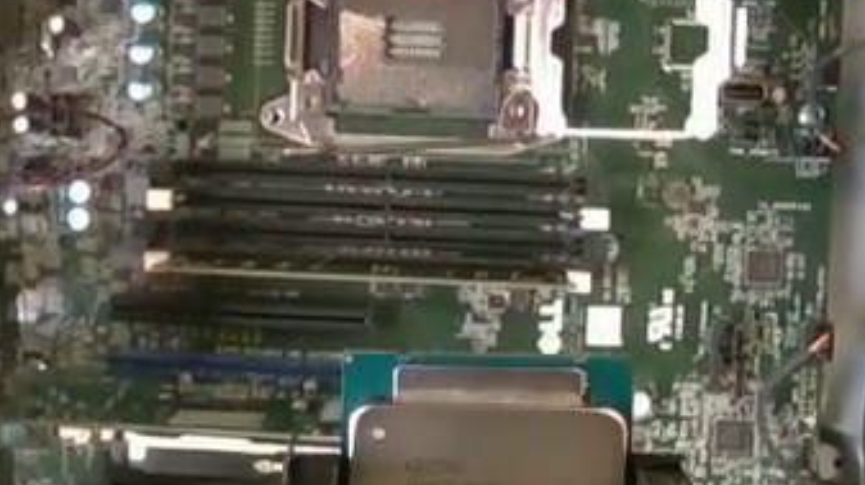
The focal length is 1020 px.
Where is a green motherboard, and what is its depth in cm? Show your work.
Location: (396, 60)
Endpoints: (1, 162), (830, 177)
Size in pixels = sqrt((830 - 1)^2 + (177 - 162)^2) = 829 px
Physical size: about 28.3 cm
Distance = focal length * physical size / size in pixels = 1020 * 28.3 / 829 = 34.8 cm
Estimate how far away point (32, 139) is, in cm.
34.9
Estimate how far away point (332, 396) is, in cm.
33.6
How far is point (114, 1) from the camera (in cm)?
34.8
